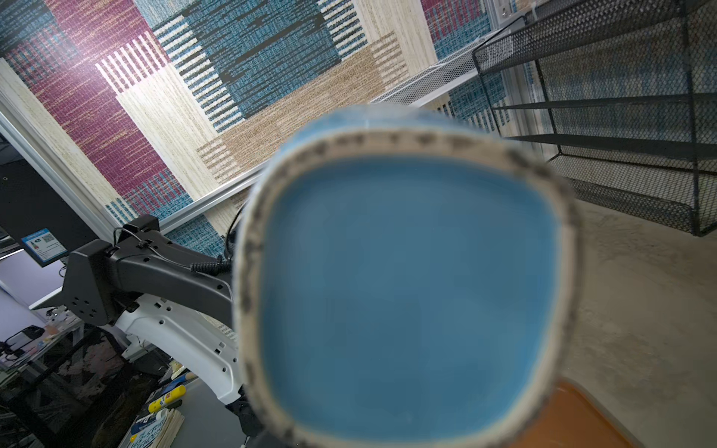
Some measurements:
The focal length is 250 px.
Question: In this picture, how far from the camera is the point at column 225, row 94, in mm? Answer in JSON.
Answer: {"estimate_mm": 563}

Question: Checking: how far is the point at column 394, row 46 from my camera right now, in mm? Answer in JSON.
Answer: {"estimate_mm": 582}

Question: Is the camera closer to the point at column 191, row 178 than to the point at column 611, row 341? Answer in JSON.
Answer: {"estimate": false}

